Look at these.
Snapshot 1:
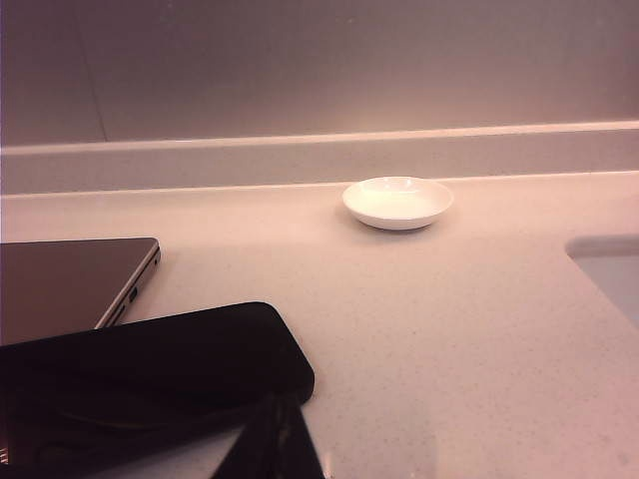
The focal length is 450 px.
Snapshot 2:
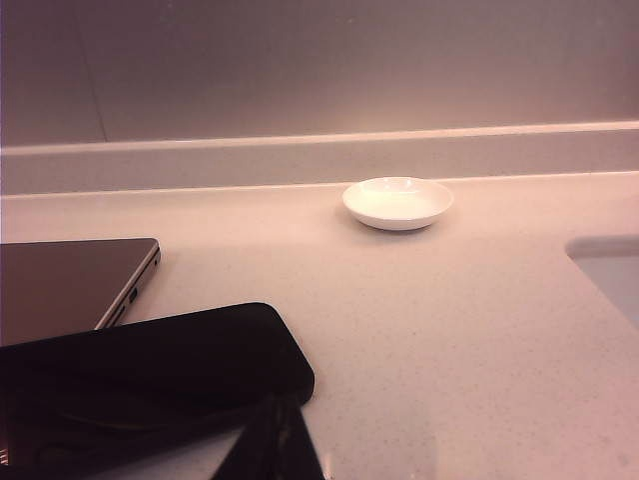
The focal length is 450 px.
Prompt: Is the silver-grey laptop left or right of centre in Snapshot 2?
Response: left

